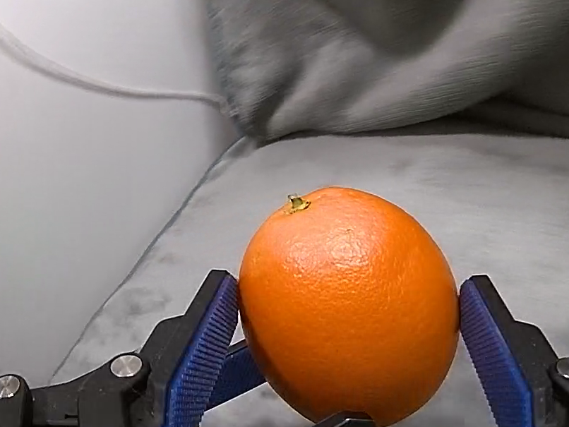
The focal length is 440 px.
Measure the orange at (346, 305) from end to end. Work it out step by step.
True size: about 6.1 cm
Endpoints: (239, 297), (458, 315)
Size in the image = sqrt((458 - 239)^2 + (315 - 297)^2) = 220 px
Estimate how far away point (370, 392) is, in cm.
10.2
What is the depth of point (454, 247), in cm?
23.3
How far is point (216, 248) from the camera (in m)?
0.355
